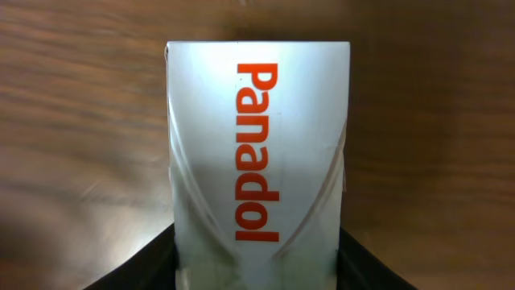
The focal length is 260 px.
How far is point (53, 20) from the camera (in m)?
0.105
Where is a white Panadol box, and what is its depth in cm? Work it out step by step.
Pixel: (258, 93)
Edges: (170, 165), (343, 165)
Apparent size = 343 − 170 = 173 px
Physical size ≈ 4.9 cm
Distance = focal length × physical size ÷ apparent size = 260 × 4.9 ÷ 173 = 7.4 cm
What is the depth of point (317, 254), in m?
0.076
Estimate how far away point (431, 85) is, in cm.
10.6
